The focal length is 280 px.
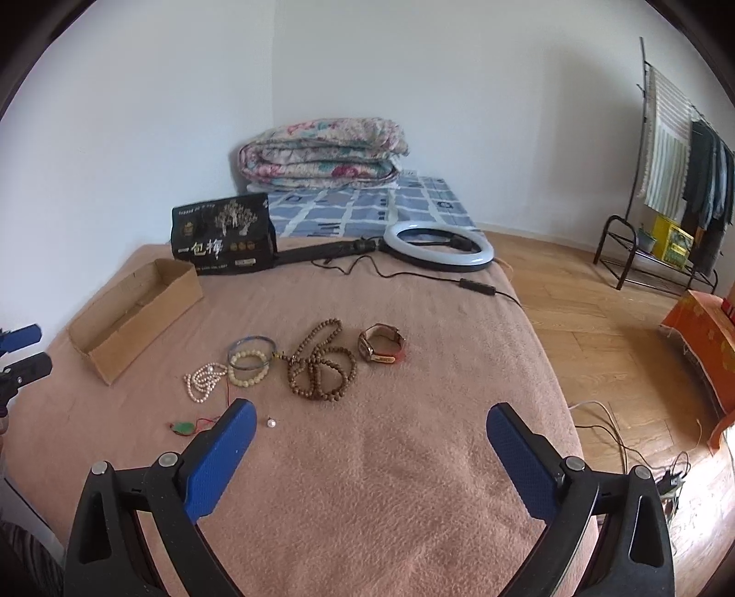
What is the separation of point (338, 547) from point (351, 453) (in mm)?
95

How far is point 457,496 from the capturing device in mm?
209

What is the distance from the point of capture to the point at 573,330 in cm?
88.6

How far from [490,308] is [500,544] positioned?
0.352m

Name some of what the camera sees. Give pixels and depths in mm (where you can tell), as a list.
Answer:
- prayer beads (321,367): 334 mm
- clothes rack (665,183)

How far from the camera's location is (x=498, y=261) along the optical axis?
1.934ft

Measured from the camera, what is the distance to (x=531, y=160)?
1.289 m

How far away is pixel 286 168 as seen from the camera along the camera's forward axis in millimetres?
1061

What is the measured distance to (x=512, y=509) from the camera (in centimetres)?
19.2

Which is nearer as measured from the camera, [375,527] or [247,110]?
[375,527]

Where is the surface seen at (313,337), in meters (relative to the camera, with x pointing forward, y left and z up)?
(0.376, 0.075, -0.026)

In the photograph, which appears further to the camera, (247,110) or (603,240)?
(603,240)

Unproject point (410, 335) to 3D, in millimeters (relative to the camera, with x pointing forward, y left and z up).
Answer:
(381, -57, -23)

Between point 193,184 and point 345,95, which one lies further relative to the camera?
point 345,95

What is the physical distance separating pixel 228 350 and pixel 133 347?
0.166m

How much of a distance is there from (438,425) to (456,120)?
5.254 feet

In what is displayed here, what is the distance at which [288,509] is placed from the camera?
0.657 ft

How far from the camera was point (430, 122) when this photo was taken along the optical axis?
4.146ft
